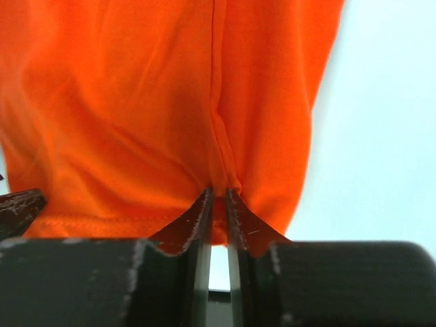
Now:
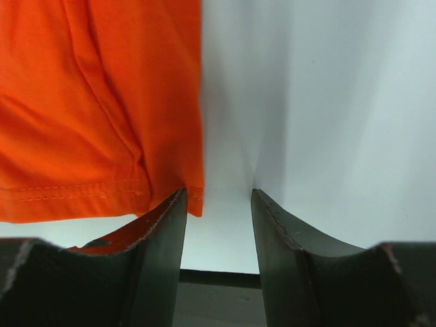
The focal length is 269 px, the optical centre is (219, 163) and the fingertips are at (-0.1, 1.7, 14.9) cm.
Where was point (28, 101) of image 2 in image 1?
[142, 135]
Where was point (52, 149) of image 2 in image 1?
[156, 181]
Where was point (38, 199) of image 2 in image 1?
[135, 230]
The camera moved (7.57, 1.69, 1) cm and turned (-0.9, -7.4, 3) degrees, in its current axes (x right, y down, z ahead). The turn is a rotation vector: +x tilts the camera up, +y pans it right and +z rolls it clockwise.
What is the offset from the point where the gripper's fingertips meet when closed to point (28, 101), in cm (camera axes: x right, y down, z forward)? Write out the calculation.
Same point in image 1: (142, 135)
Lens distortion: small
Without the rotation = (142, 135) rotated by (0.9, 7.4, -3) degrees = (177, 135)
Parallax in x = 177 - 28 = 149 px
Pixels from centre = 177 - 219 = -42 px
Depth = (focal length · move right - pixels from centre · move ahead) / parallax = (269 · 7.57 - (-42) · 1) / 149 = (2036.33 - (-42)) / 149 = 2078.33 / 149 = 13.9 cm
Right of the camera = (x - centre x) · depth / focal length = (28 - 219) · 13.9 / 269 = -9.9 cm
Down from the camera = (y - centre y) · depth / focal length = (101 - 163) · 13.9 / 269 = -3.2 cm
From the fingertips = (right, down, depth) - fingertips = (-9.9, -3.2, 13.9) - (-0.1, 1.7, 14.9) = (-9.8, -4.9, -1.0) cm
Is that point where the fingertips would close? no
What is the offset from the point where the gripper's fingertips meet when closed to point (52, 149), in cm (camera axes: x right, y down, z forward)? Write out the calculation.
Same point in image 1: (156, 181)
Lens distortion: small
Without the rotation = (156, 181) rotated by (0.9, 7.4, -3) degrees = (193, 179)
Parallax in x = 193 - 52 = 141 px
Pixels from centre = 193 - 219 = -26 px
Depth = (focal length · move right - pixels from centre · move ahead) / parallax = (269 · 7.57 - (-26) · 1) / 141 = (2036.33 - (-26)) / 141 = 2062.33 / 141 = 14.6 cm
Right of the camera ≈ -9.2 cm
Down from the camera ≈ -0.8 cm
From the fingertips = (right, down, depth) - fingertips = (-9.2, -0.8, 14.6) - (-0.1, 1.7, 14.9) = (-9.1, -2.5, -0.3) cm
Is that point where the fingertips would close? no
